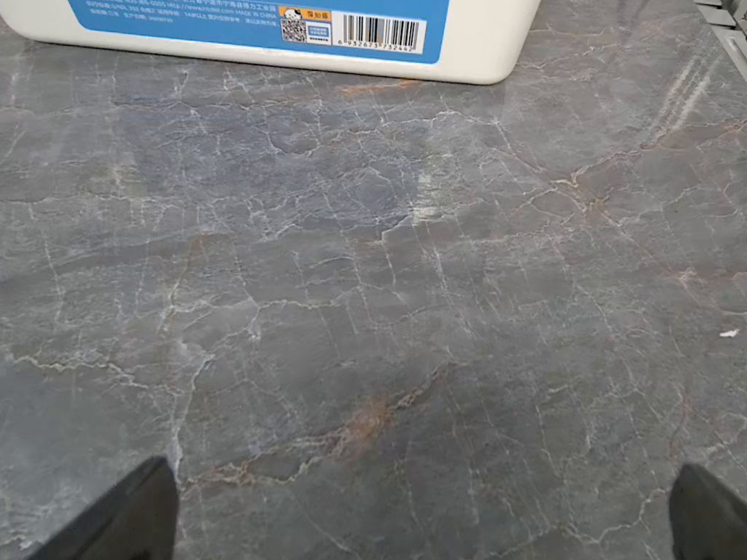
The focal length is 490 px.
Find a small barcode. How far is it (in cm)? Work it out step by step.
Location: (386, 33)
Endpoints: (335, 28), (424, 37)
Apparent span = sqrt((424 - 335)^2 + (37 - 28)^2) = 89 px
True span ≈ 4.6 cm
Depth = focal length * true span / apparent span = 490 * 4.6 / 89 = 25.3 cm
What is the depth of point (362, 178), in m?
0.238
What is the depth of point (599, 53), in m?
0.327
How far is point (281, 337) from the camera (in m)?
0.185
